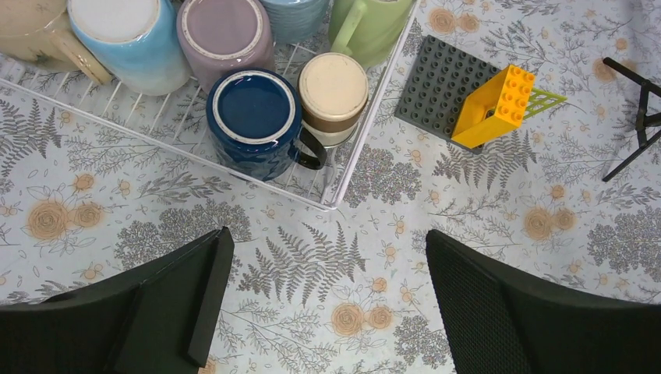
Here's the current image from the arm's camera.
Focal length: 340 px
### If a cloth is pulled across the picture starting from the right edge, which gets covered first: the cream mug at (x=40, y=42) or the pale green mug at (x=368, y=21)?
the pale green mug

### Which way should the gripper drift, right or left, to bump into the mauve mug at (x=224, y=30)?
left

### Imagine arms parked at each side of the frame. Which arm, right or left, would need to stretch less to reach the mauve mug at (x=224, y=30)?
left

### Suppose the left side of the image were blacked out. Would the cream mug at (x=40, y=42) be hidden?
yes

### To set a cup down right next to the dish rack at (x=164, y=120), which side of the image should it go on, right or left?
left

